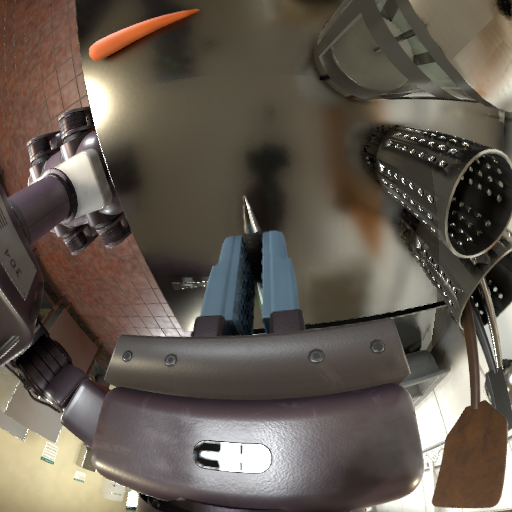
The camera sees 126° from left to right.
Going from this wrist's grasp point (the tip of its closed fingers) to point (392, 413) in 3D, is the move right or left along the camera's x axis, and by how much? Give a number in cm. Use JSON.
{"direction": "right", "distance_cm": 3.1}

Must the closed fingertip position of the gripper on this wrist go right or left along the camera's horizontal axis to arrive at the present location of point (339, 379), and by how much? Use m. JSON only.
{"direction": "right", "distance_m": 0.020}

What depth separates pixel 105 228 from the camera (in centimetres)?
67.3

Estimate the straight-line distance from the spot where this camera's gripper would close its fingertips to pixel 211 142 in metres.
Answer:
0.160

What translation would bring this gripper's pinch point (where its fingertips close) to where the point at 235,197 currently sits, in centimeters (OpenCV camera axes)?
(-2.5, -6.8, 12.6)

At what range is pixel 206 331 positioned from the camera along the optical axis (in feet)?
0.250

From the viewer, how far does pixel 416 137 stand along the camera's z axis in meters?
0.157

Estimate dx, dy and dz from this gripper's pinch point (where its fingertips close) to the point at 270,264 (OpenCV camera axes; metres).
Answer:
(0.005, 0.001, -0.033)

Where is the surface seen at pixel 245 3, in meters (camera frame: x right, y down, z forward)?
(-0.010, -0.250, 0.132)

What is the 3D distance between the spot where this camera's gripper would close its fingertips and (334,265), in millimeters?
201

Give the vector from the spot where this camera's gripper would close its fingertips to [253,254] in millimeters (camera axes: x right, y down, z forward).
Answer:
(-3, -3, -13)

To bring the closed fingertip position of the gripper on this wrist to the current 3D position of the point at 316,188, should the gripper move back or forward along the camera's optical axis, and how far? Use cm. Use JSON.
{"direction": "forward", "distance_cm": 11.4}

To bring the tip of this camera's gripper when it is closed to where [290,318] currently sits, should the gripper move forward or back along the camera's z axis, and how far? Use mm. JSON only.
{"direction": "back", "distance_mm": 57}

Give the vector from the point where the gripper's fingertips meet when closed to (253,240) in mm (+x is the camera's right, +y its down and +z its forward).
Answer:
(-3, -10, -19)

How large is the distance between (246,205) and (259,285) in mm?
50

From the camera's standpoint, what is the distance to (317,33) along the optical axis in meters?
0.148

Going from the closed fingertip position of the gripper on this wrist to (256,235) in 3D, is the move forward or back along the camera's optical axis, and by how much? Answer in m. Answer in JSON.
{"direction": "back", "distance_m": 0.020}

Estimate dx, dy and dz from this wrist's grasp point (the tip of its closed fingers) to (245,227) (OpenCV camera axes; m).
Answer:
(-0.006, -0.016, -0.022)
